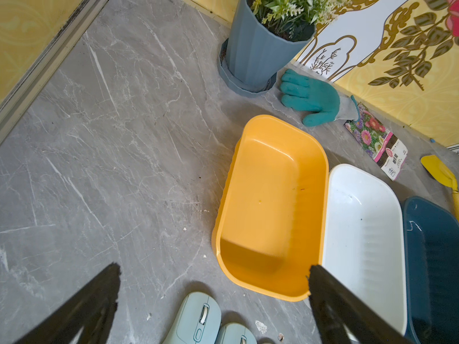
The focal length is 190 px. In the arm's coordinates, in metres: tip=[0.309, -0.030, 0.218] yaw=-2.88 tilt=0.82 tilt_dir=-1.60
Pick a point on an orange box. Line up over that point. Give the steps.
Orange box: at (268, 235)
Spot straight below the gripper: (170, 247)
Gap right in the picture ~ 0.164 m
Gap up in the picture ~ 0.013 m
Picture right, in the arm's axes = (cos(yaw), sin(yaw)) = (cos(-2.88), sin(-2.88)) = (-0.966, -0.259)
Picture up, in the arm's axes = (-sin(yaw), cos(yaw)) = (0.259, -0.966)
Move = gap right * picture right + gap up * picture up = 0.164 * (-0.966, -0.259) + 0.013 * (0.259, -0.966) = (-0.155, -0.055) m
New position = tip + move = (0.309, -0.030) + (-0.155, -0.055) = (0.154, -0.085) m
Distance to move = sqrt((-0.155)**2 + (-0.055)**2) = 0.164 m
Lined up to begin with (within 0.02 m)? 0.164 >= 0.02, so no
